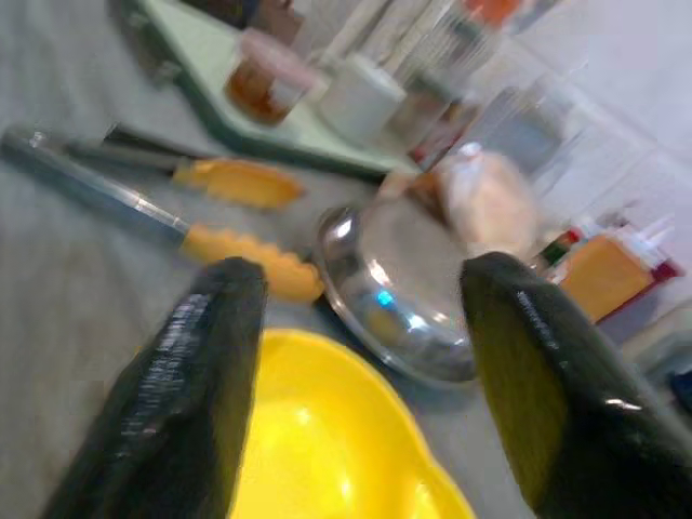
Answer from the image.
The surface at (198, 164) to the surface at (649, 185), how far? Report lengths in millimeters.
572

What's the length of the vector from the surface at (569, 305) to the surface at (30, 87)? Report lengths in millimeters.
299

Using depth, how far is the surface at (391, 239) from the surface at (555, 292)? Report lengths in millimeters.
216

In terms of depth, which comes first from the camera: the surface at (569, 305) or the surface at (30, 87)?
surface at (569, 305)

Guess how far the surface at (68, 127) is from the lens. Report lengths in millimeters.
243

